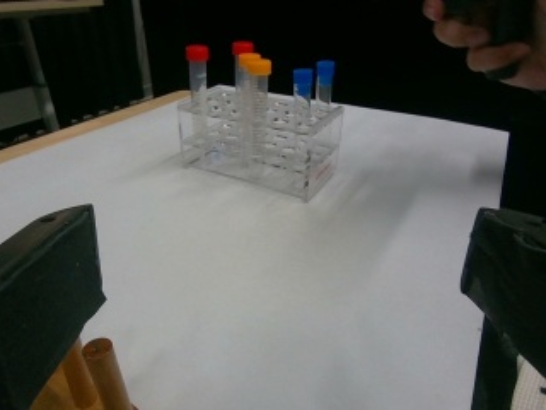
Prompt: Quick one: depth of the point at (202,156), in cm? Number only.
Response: 40.2

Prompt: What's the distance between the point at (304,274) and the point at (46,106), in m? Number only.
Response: 1.812

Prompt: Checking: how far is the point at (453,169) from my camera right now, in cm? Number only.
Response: 42.5

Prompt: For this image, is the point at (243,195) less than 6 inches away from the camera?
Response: no

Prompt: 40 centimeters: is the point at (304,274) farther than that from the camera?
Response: no

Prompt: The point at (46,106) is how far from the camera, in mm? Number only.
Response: 1641

